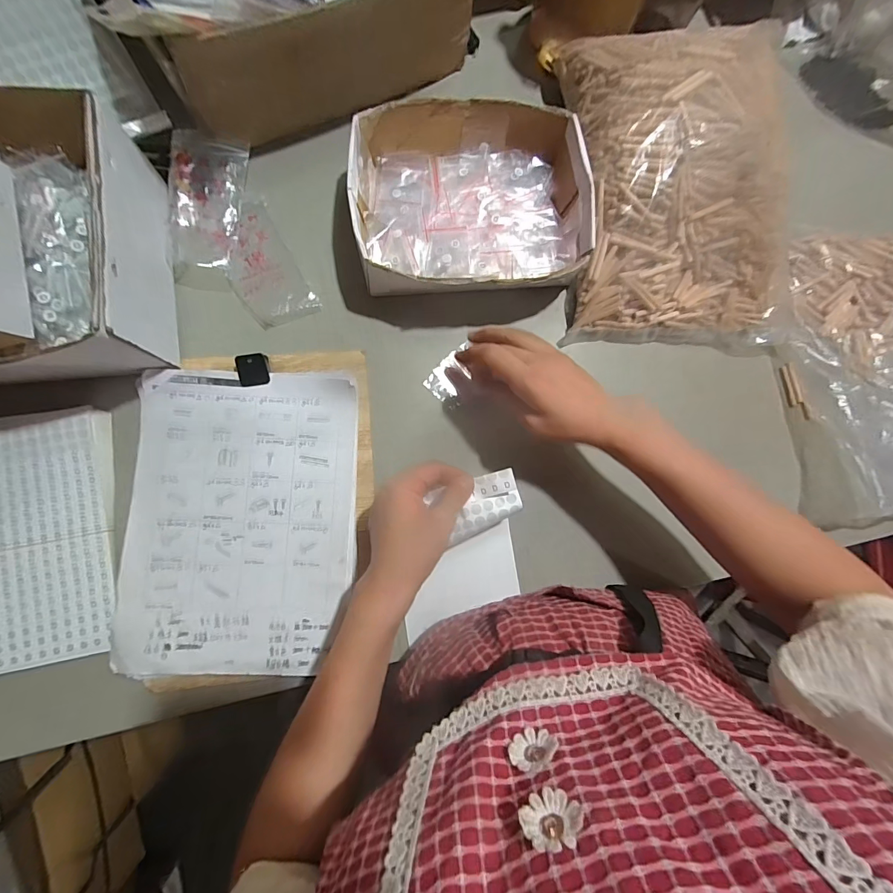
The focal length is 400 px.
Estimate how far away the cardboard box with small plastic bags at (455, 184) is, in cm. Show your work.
Edge pixels: (347, 197), (595, 197)
True size ≈ 26.1 cm
Size in pixels = 595 − 347 = 248 px
Depth = focal length × true size / size in pixels = 400 × 26.1 / 248 = 42.1 cm
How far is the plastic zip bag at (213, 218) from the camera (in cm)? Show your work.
Edge pixels: (210, 138), (197, 287)
True size ≈ 15.1 cm
Size in pixels = √((210 − 197)² + (287 − 138)²) = 150 px
Depth = focal length × true size / size in pixels = 400 × 15.1 / 150 = 40.3 cm
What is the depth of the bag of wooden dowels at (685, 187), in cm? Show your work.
Edge pixels: (674, 30), (677, 345)
True size ≈ 33.7 cm
Size in pixels = √((677 − 674)² + (345 − 30)²) = 315 px
Depth = focal length × true size / size in pixels = 400 × 33.7 / 315 = 42.8 cm
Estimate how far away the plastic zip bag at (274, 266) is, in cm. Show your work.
Edge pixels: (242, 200), (307, 314)
True size ≈ 13.8 cm
Size in pixels = √((307 − 242)² + (314 − 200)²) = 131 px
Depth = focal length × true size / size in pixels = 400 × 13.8 / 131 = 42.1 cm
